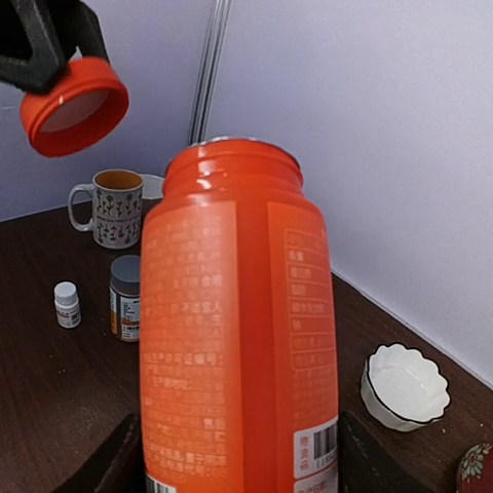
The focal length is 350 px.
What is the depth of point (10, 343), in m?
0.376
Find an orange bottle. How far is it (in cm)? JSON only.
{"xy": [240, 401], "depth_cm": 6.4}
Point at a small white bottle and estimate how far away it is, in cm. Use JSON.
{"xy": [67, 302], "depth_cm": 40.5}
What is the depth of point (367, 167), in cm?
60.0
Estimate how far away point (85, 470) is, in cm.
6.0
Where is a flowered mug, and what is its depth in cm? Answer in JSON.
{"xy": [112, 230], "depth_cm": 56.1}
